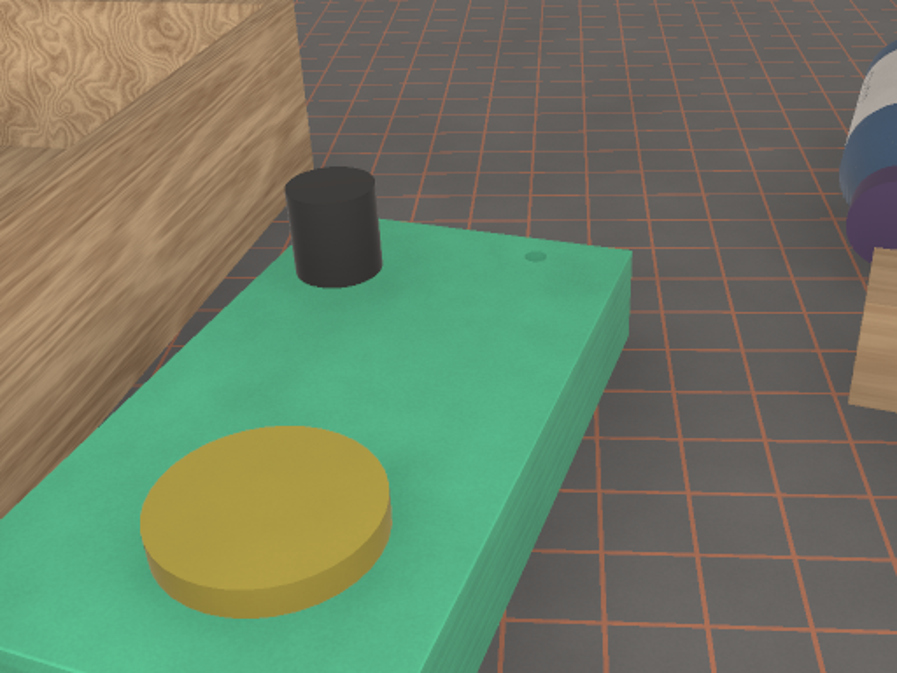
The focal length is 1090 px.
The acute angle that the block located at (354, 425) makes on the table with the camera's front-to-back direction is 23°.
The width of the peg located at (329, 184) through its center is 2.5 centimetres.
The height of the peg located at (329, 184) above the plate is 2.6 centimetres.
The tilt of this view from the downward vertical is 58°.
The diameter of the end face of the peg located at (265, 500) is 5.0 centimetres.
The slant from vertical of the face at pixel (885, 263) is 90°.
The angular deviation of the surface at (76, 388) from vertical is 0°.
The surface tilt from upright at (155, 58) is 0°.
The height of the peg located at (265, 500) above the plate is 0.7 centimetres.
